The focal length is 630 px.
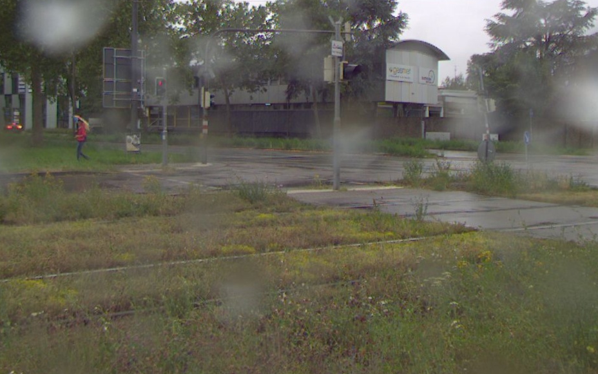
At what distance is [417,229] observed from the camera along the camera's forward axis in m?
8.81

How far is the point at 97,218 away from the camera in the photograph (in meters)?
9.05

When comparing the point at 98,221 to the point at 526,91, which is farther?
the point at 526,91

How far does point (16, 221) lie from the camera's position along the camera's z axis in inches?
333

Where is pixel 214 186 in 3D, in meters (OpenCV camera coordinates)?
(-1.57, -0.02, 11.72)

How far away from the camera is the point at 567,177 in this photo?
1617 centimetres

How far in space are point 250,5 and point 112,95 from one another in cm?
3017

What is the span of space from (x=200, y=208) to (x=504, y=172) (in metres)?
8.03

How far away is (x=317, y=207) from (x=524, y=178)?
25.5 feet

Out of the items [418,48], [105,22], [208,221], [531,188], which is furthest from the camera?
[418,48]

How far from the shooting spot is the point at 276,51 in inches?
1955

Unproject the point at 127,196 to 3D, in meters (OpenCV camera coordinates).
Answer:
(-2.89, 0.15, 10.60)

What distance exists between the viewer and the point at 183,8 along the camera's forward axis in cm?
5568

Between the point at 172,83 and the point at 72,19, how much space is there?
36852 millimetres

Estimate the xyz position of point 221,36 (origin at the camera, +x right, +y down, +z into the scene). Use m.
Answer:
(-6.69, -12.56, 53.91)

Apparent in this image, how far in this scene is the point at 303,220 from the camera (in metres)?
8.51

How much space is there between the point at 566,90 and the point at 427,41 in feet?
75.6

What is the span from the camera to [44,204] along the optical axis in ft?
32.2

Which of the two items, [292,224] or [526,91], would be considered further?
[526,91]

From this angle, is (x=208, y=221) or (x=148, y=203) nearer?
(x=208, y=221)

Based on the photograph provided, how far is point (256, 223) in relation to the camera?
8480 millimetres

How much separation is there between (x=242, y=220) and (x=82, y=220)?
2252 millimetres

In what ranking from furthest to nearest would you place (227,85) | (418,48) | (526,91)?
1. (227,85)
2. (418,48)
3. (526,91)
